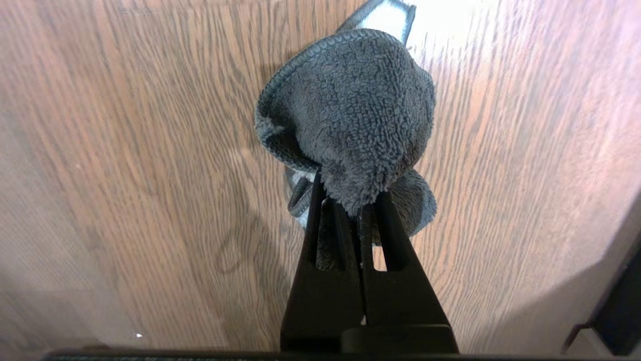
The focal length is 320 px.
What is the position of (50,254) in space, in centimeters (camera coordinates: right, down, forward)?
(-30.7, 9.0, 36.5)

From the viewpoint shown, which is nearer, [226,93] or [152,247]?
[226,93]

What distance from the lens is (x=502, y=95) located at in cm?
28.1

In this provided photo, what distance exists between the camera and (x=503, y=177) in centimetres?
31.8

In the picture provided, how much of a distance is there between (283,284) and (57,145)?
274 mm

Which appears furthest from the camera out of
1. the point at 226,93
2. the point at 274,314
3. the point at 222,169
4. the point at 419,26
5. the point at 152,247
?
the point at 274,314

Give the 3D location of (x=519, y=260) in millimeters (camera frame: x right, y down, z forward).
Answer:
(233, 100, 374)

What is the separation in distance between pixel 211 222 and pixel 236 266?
6.8 centimetres

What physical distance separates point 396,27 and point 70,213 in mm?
368

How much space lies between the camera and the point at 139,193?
32.8cm

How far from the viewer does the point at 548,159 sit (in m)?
0.308

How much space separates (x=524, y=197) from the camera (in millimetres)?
329

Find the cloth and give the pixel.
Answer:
[355, 105]

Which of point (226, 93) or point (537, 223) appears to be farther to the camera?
point (537, 223)

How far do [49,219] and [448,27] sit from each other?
0.431 metres

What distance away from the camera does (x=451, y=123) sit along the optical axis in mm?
295

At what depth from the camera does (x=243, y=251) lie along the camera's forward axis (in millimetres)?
370

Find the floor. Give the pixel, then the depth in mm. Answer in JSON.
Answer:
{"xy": [150, 150], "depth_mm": 305}

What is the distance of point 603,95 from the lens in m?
0.277
